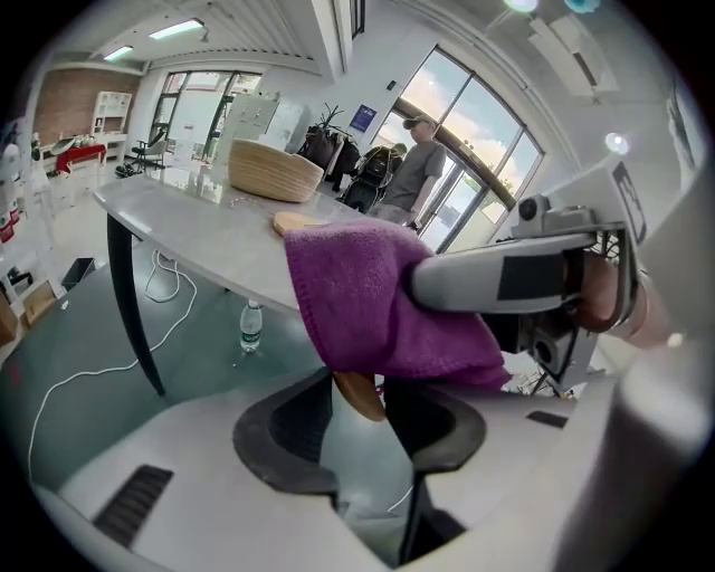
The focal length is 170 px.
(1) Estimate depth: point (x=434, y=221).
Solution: around 131.5 inches
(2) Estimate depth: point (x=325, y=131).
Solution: around 71.3 inches
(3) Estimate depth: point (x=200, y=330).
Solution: around 25.5 inches
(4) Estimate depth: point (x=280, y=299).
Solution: around 4.8 inches
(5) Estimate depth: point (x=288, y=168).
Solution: around 10.7 inches
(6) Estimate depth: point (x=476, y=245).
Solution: around 138.4 inches
